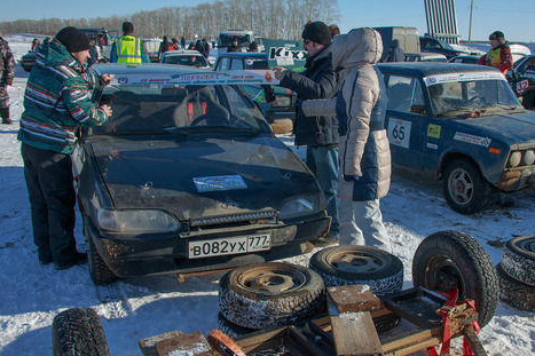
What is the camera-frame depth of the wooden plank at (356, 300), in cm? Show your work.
Edges: (327, 302), (380, 299)
Physical size parallel to the image plane ~ 28.7 cm
Size in the image = sqrt((380 - 327)**2 + (302 - 299)**2) = 53 px
Focal length ~ 470 px
Distance = focal length * physical size / size in the image = 470 * 28.7 / 53 = 254.5 cm
